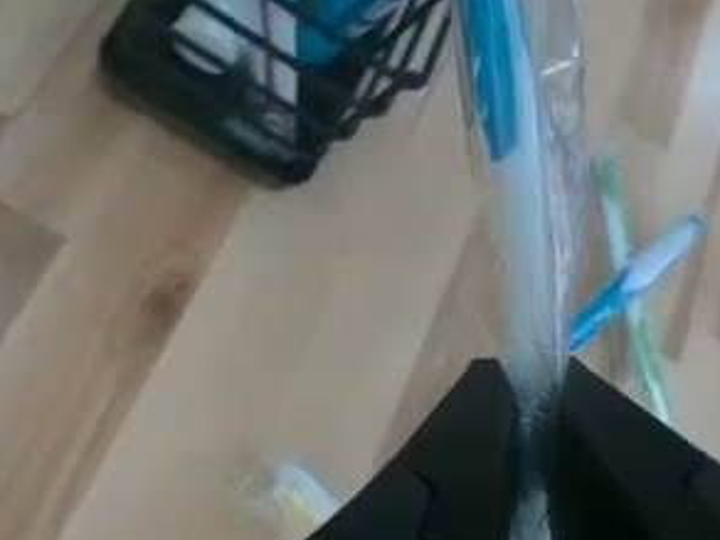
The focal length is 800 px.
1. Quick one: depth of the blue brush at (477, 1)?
9.4 cm
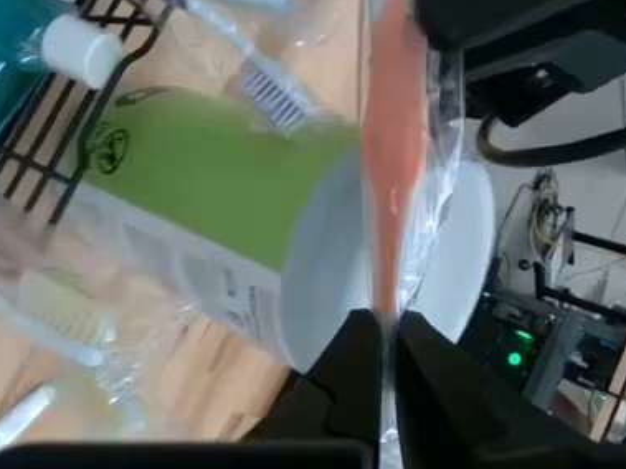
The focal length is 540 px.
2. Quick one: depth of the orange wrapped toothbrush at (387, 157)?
9.7 cm
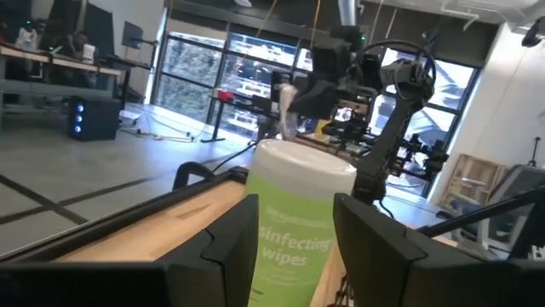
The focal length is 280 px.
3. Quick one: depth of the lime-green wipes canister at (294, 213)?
24.8 cm
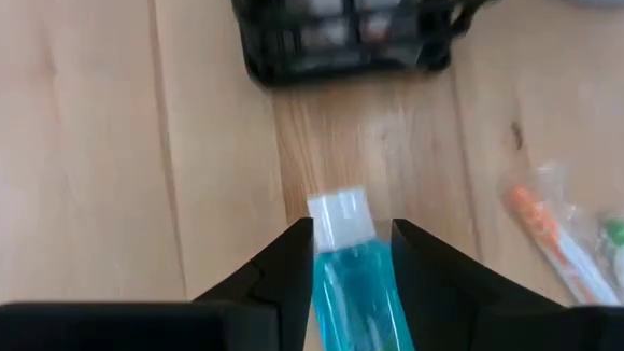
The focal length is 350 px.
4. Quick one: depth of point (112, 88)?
14.3 cm
